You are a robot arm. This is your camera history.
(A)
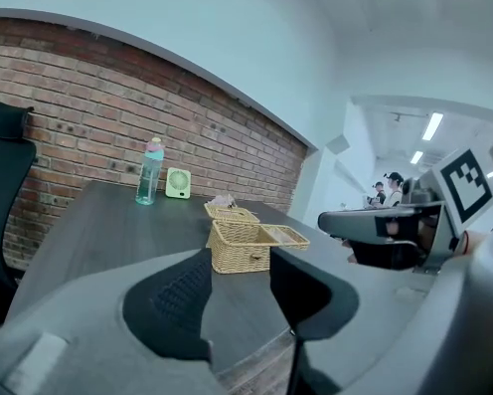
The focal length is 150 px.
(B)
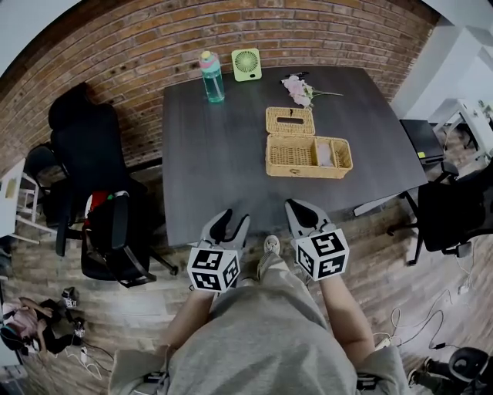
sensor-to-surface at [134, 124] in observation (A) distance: 575 millimetres
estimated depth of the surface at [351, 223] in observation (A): 140 millimetres
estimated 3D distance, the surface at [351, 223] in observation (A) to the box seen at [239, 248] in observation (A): 269 millimetres
